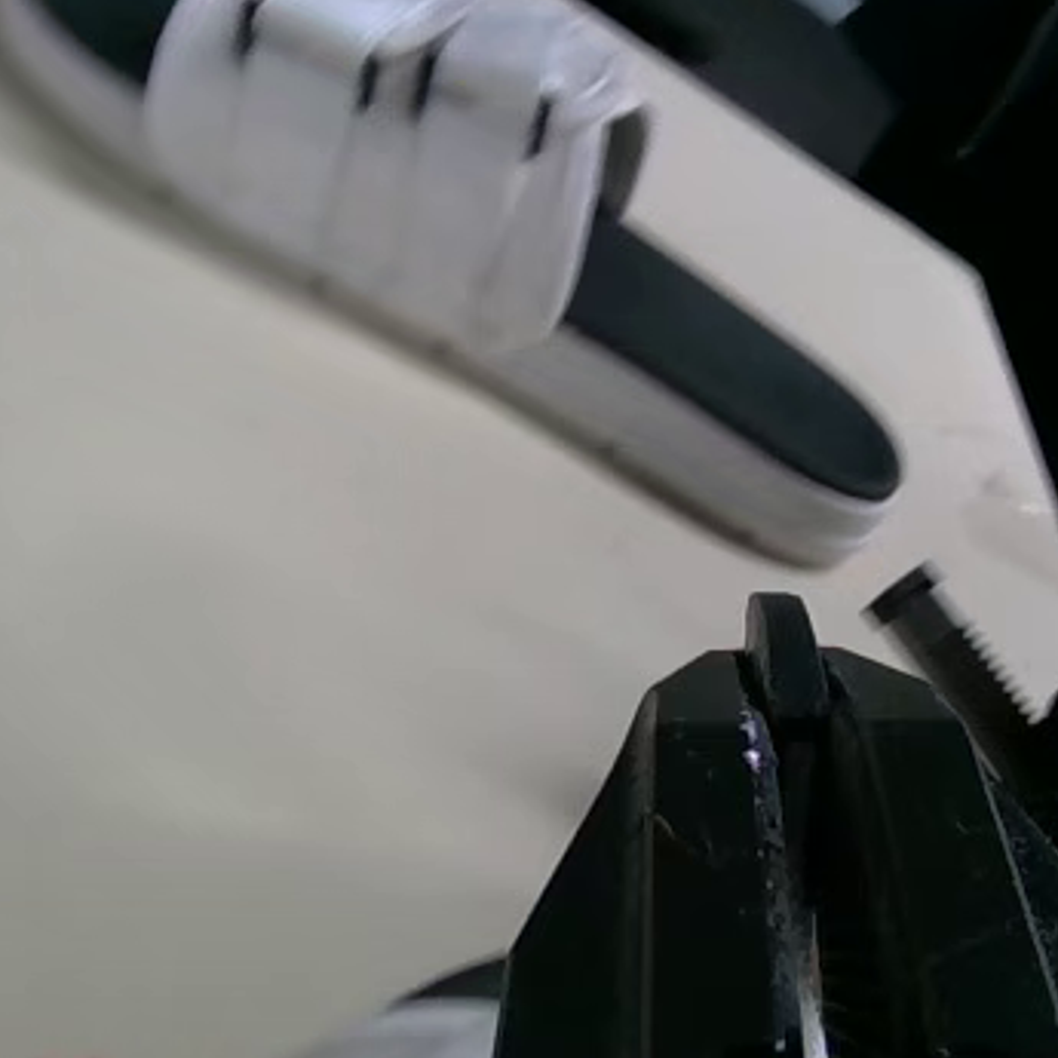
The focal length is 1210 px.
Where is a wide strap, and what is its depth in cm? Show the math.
Pixel: (412, 133)
Edges: (180, 6), (590, 222)
Size in pixels = sqrt((590 - 180)^2 + (222 - 6)^2) = 463 px
Real size: about 10.1 cm
Depth = focal length * real size / size in pixels = 1210 * 10.1 / 463 = 26.4 cm
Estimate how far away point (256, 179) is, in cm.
27.4
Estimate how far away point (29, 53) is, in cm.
27.3
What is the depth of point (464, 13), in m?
0.278
